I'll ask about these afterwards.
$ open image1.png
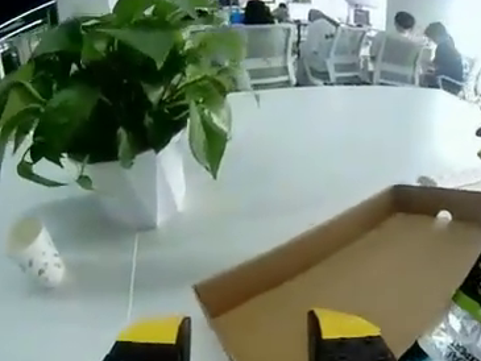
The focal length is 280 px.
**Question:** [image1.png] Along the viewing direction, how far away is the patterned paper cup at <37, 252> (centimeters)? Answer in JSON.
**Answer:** {"value_cm": 26.0}

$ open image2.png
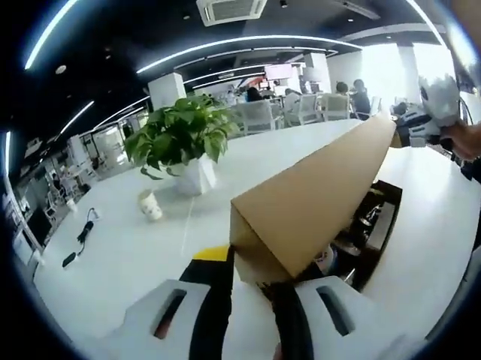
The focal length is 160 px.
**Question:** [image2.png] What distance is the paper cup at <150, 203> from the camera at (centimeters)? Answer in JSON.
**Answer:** {"value_cm": 38.9}

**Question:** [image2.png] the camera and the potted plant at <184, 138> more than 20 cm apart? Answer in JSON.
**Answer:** {"value": true}

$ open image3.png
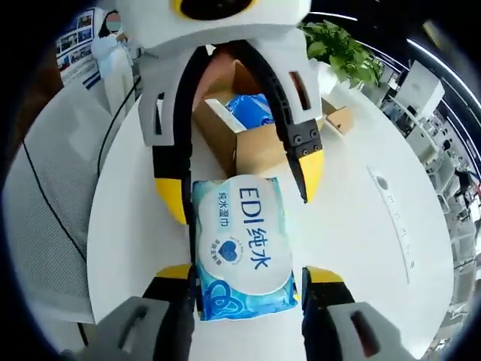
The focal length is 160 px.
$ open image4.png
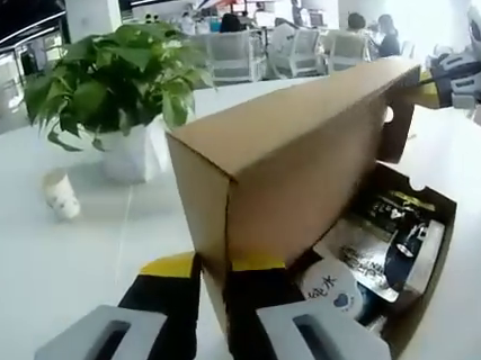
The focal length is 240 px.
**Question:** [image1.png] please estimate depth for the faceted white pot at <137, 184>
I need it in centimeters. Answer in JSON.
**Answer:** {"value_cm": 33.0}

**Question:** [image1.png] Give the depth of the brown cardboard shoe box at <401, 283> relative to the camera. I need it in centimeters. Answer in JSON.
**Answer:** {"value_cm": 20.8}

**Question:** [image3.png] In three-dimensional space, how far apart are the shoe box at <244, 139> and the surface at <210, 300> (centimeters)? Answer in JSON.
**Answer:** {"value_cm": 15.4}

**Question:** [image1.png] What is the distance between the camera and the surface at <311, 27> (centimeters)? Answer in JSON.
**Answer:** {"value_cm": 257.1}

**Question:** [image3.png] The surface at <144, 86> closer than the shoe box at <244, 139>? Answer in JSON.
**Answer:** {"value": true}

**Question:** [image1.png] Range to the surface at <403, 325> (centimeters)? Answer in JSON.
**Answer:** {"value_cm": 16.0}

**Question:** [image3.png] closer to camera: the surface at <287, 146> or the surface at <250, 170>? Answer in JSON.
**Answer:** {"value": "surface at <287, 146>"}

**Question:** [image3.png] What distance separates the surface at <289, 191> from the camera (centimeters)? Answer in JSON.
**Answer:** {"value_cm": 22.7}

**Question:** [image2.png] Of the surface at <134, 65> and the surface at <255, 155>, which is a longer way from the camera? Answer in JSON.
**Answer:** {"value": "surface at <134, 65>"}

